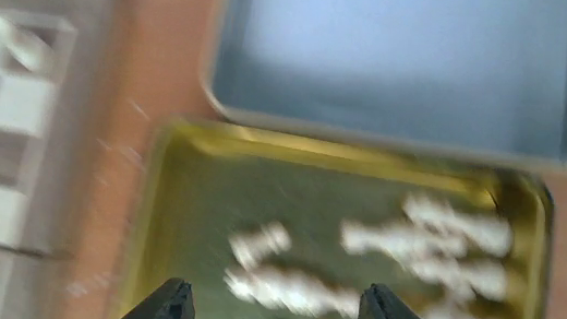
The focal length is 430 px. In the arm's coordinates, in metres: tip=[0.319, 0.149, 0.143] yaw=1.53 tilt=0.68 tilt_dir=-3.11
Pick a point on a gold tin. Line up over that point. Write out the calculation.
Gold tin: pixel (220, 178)
Going straight down, the gripper lands at: (297, 265)
Gap right in the image ≈ -0.040 m
Gap up in the image ≈ 0.045 m
Image right, in the arm's axes = (cos(yaw), sin(yaw)) = (cos(1.53), sin(1.53)) = (0.041, 0.999)
Image up, in the arm's axes = (-sin(yaw), cos(yaw)) = (-0.999, 0.041)
Move = gap right × image right + gap up × image up = -0.040 × (0.041, 0.999) + 0.045 × (-0.999, 0.041) = (-0.047, -0.038) m
Goal = tip + move = (0.319, 0.149) + (-0.047, -0.038) = (0.272, 0.111) m
Distance to move = √((-0.047)² + (-0.038)²) = 0.060 m
Lined up before moving (within 0.02 m)? 0.060 ≥ 0.02, so no
